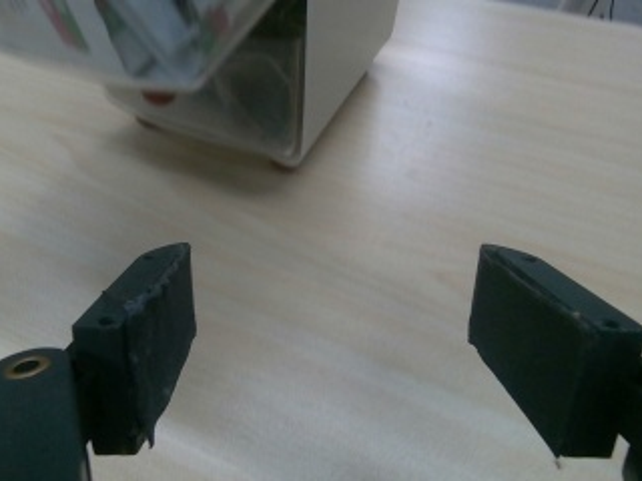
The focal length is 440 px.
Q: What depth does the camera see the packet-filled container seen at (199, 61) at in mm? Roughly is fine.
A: 122mm
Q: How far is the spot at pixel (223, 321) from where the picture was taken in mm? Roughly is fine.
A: 181mm
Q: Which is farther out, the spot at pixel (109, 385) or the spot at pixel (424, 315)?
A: the spot at pixel (424, 315)
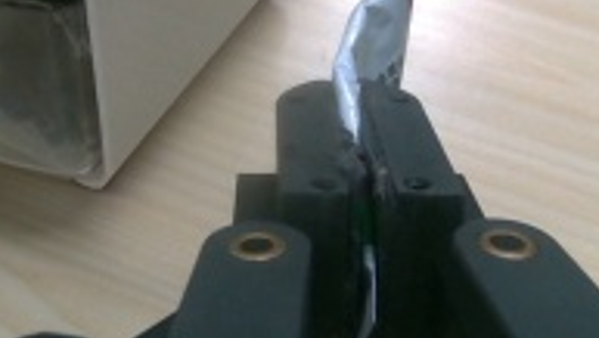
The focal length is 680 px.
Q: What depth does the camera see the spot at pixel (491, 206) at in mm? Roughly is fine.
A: 231mm
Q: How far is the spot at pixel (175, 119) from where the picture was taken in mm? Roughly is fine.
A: 238mm
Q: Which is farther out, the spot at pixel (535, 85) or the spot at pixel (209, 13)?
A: the spot at pixel (535, 85)
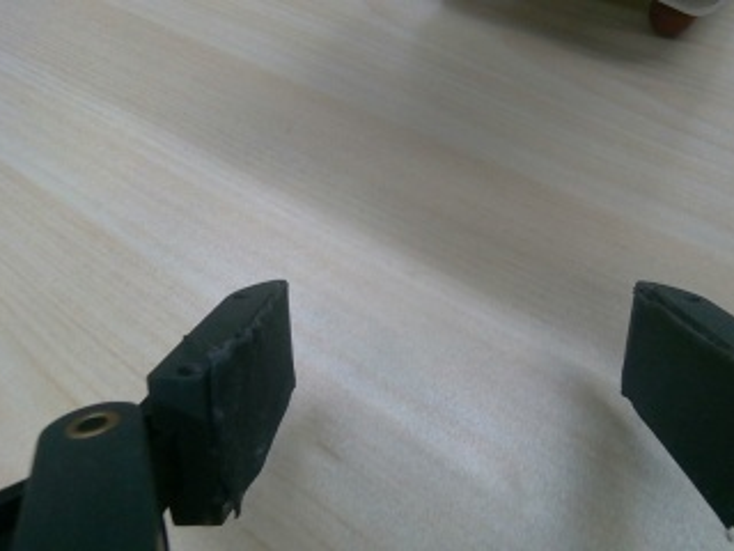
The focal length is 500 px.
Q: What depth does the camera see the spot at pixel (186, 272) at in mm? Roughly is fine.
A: 136mm
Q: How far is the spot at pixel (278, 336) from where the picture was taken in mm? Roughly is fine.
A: 88mm
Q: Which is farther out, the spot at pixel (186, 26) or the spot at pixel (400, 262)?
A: the spot at pixel (186, 26)
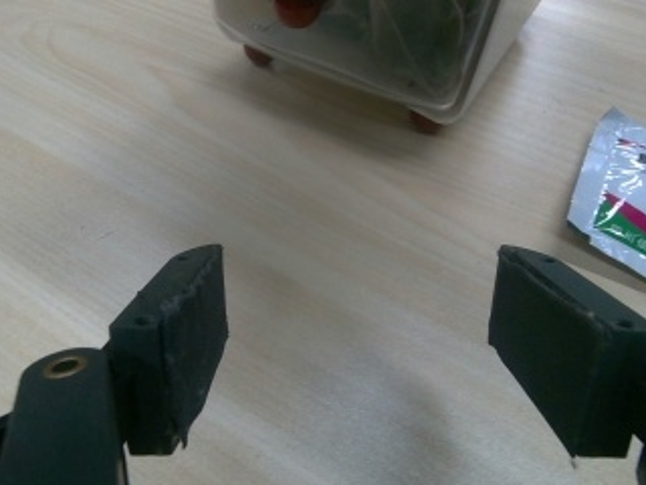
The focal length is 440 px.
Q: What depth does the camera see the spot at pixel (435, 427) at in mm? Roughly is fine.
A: 124mm
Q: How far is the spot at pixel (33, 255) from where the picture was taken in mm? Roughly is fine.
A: 152mm
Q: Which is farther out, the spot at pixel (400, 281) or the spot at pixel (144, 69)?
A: the spot at pixel (144, 69)
